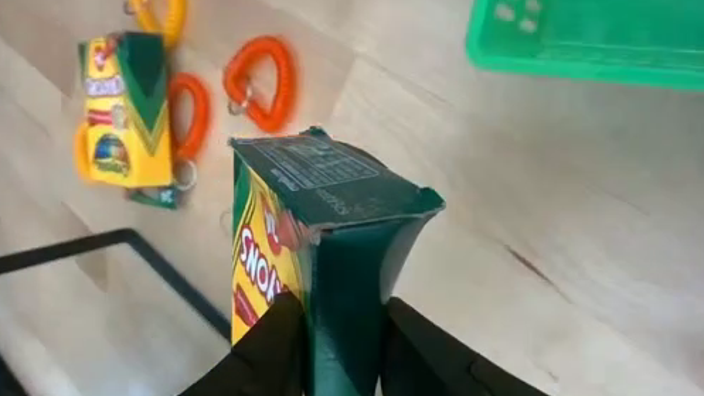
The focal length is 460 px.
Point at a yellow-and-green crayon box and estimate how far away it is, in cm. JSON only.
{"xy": [122, 144], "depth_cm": 30.8}
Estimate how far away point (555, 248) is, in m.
0.200
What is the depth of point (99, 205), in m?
0.397
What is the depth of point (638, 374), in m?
0.190
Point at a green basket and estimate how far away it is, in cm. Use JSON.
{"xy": [632, 30], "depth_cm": 17.1}
